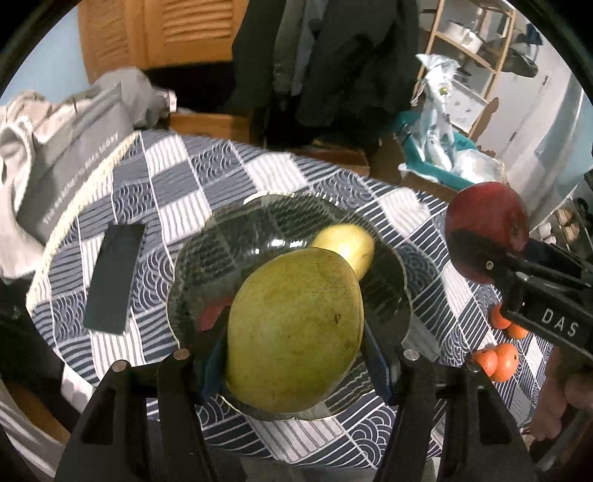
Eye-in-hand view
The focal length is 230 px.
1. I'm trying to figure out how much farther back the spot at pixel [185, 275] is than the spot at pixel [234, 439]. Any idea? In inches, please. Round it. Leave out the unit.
4
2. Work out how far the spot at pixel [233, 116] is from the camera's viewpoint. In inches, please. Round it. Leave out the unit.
25
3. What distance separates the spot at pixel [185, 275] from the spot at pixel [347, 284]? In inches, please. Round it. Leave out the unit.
9
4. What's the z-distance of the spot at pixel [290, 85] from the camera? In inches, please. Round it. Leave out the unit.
18
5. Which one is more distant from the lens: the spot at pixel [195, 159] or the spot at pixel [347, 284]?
spot at pixel [195, 159]
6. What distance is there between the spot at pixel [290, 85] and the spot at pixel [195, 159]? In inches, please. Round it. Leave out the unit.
13
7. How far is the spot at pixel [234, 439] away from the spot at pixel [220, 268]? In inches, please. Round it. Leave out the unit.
8
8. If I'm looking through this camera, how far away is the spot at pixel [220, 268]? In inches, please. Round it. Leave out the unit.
10
